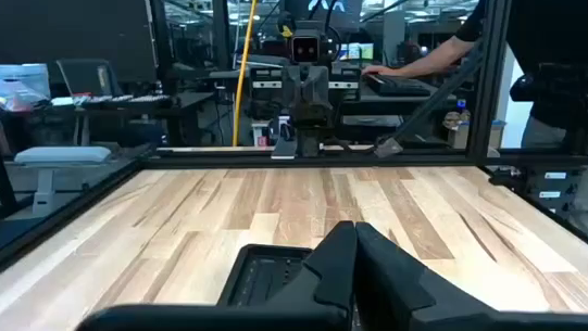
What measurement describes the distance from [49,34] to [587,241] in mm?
2412

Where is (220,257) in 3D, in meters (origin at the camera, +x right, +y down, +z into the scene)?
(-0.097, 0.122, 0.465)

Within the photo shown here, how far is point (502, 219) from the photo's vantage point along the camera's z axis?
556 mm

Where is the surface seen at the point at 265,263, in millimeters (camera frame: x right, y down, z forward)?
(-32, 113, 406)

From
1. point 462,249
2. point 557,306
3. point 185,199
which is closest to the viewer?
point 557,306

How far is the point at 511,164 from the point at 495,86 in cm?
21.2

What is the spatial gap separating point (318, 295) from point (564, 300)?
0.434 metres

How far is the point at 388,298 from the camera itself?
0.066 metres

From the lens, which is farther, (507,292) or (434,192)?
(434,192)

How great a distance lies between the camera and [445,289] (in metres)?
0.062

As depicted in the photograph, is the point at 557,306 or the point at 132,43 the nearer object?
the point at 557,306

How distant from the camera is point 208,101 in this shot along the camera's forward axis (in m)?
2.000

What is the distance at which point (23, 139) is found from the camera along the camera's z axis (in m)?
1.896

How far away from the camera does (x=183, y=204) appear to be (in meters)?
0.638

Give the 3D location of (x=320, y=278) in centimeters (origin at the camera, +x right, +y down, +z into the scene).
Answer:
(0.5, 2.2, 6.7)

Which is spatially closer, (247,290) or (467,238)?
(247,290)

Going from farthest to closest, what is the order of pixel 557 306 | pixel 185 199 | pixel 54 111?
pixel 54 111, pixel 185 199, pixel 557 306

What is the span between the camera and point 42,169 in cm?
107.4

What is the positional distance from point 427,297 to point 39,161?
4.215ft

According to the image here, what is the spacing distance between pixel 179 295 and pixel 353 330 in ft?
0.669

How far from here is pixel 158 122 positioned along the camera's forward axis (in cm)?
195.8

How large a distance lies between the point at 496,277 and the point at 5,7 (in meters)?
2.468

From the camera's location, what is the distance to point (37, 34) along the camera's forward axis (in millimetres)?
1946
